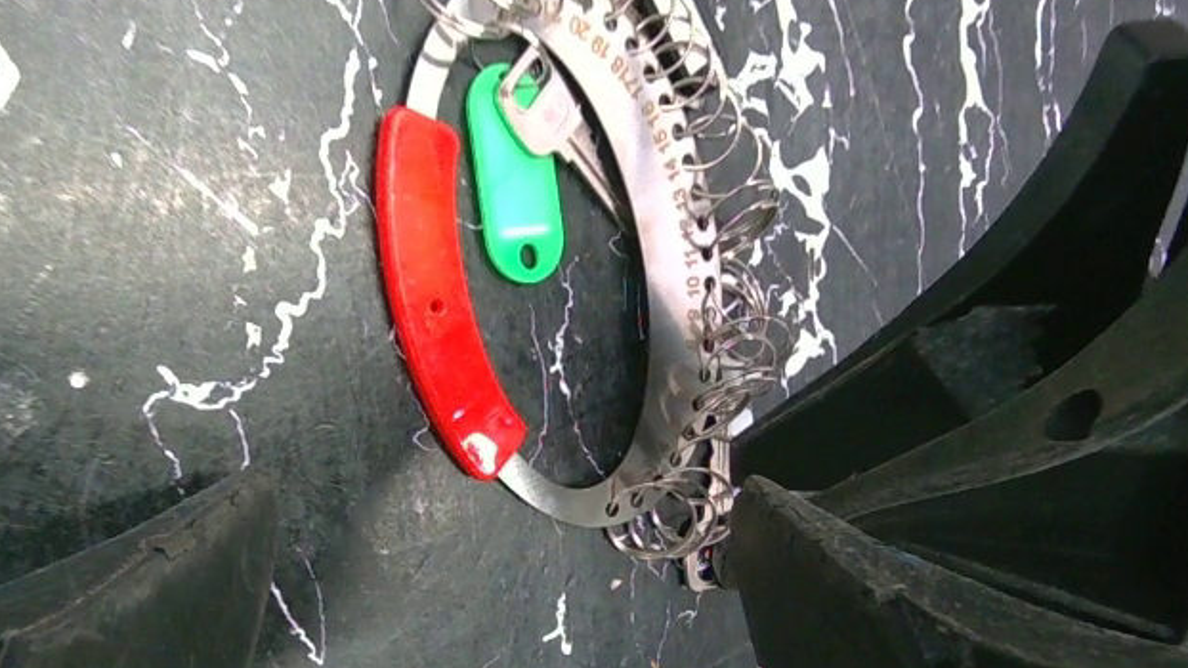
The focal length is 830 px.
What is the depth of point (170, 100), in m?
0.149
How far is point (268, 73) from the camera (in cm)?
15.8
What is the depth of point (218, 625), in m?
0.120
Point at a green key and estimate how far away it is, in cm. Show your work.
Location: (514, 174)
Edge pixels: (498, 63), (531, 282)
Apparent span = √((531 − 498)² + (282 − 63)²) = 221 px
Physical span ≈ 4.9 cm
Distance = focal length × physical span ÷ apparent span = 830 × 4.9 ÷ 221 = 18.4 cm
